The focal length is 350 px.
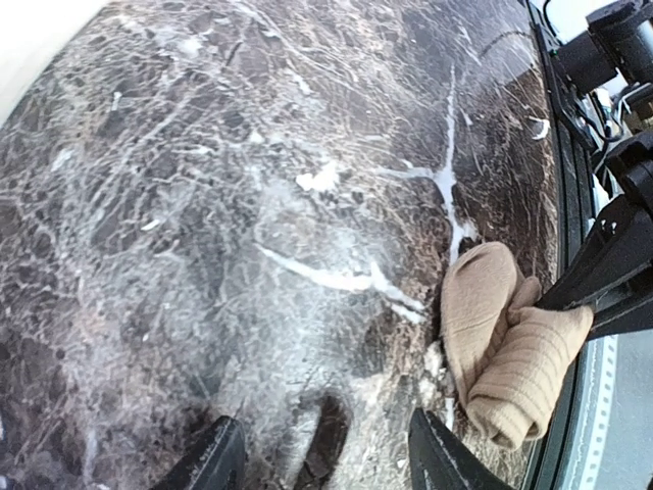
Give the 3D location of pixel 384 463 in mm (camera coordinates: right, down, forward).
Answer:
(25, 82, 114)

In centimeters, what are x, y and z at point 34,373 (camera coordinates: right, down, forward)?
(-8.3, 3.7, 7.5)

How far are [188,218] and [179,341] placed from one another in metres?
0.039

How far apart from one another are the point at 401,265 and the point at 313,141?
0.061m

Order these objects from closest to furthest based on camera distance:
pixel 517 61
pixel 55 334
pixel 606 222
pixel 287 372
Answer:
pixel 55 334 → pixel 287 372 → pixel 606 222 → pixel 517 61

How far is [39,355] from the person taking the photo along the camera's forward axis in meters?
0.077

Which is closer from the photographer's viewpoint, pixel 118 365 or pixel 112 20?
pixel 118 365

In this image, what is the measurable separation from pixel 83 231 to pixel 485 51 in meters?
0.296

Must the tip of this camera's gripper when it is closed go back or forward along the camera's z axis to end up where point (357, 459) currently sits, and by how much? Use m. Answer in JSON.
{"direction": "forward", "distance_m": 0.018}

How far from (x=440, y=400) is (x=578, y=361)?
0.478 feet

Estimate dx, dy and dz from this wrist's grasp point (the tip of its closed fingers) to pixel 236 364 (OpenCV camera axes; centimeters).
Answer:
(-2.8, -1.7, 1.0)

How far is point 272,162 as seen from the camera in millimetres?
125

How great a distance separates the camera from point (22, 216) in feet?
0.272

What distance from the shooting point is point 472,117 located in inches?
7.53

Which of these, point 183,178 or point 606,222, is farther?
point 606,222

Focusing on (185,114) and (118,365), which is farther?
(185,114)

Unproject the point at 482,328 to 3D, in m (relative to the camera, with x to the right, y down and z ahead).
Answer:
(0.069, 0.034, 0.134)

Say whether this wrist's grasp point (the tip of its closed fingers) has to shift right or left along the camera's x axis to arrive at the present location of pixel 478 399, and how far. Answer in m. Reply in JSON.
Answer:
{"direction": "right", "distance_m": 0.063}

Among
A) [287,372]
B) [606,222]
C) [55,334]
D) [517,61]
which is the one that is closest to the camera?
[55,334]

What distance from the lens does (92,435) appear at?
0.255 ft

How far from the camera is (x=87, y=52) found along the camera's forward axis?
0.102 m

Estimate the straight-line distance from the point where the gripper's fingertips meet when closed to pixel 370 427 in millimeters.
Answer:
31

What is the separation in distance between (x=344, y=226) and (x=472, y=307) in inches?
2.56

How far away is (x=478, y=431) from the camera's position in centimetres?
13.6

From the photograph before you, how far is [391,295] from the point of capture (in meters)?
0.133

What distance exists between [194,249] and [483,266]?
0.120m

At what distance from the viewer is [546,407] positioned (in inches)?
4.40
